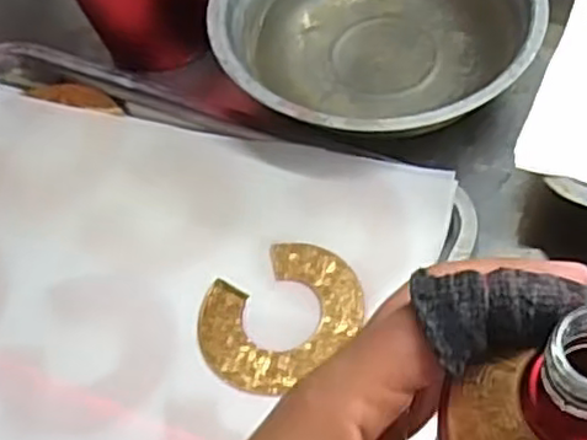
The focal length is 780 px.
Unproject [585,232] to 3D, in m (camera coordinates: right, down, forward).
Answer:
(0.171, 0.008, 0.435)

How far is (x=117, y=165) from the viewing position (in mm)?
503

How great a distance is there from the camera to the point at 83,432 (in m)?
0.424

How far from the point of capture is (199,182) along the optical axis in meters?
0.486

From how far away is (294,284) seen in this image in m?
0.438

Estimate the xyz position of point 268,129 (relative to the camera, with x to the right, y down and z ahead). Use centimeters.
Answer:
(-1.1, -5.6, 50.1)

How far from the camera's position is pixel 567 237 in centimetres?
43.8

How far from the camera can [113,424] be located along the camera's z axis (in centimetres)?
42.3

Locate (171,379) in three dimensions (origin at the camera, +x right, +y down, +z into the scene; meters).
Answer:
(-0.056, 0.080, 0.428)

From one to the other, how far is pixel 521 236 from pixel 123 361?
8.80 inches

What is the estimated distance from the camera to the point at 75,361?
445 mm

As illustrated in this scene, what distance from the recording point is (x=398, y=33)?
526mm

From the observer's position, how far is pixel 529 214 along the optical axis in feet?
1.460

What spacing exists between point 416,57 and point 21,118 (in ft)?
0.805
